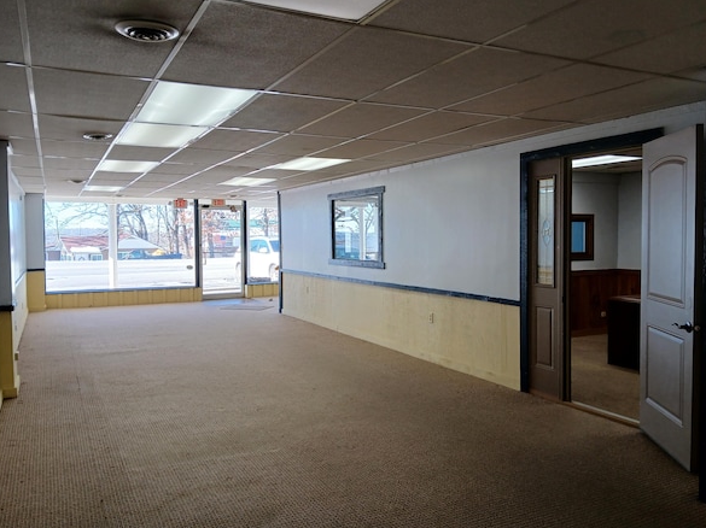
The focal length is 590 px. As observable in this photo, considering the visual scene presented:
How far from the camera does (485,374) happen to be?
233 inches

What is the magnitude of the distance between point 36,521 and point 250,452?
1.34 metres

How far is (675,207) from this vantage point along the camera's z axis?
3718mm

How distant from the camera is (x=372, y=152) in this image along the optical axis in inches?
239

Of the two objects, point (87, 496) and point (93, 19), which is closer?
point (93, 19)

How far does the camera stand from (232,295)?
13.8 meters

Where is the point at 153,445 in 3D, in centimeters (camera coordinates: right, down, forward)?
(-140, 127, 409)

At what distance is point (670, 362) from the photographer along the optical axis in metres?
3.79

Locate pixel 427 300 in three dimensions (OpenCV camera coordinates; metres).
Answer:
(0.87, 0.43, 6.83)

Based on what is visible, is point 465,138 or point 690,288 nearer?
point 690,288

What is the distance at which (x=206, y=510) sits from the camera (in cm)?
312

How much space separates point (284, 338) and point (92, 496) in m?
5.08

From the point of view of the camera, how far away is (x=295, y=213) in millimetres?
10456

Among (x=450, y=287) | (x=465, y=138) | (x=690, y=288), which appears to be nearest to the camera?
(x=690, y=288)

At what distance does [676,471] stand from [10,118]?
5068 millimetres

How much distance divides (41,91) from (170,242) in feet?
34.2

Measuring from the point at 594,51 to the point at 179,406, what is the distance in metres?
4.11

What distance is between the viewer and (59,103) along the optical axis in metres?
3.74

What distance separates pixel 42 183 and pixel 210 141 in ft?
17.2

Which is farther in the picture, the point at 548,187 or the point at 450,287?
the point at 450,287

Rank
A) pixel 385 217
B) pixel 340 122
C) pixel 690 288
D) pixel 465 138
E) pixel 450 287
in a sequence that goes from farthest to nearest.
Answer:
1. pixel 385 217
2. pixel 450 287
3. pixel 465 138
4. pixel 340 122
5. pixel 690 288

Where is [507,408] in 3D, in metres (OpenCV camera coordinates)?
(1.31, 1.22, 4.96)

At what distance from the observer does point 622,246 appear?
28.2ft
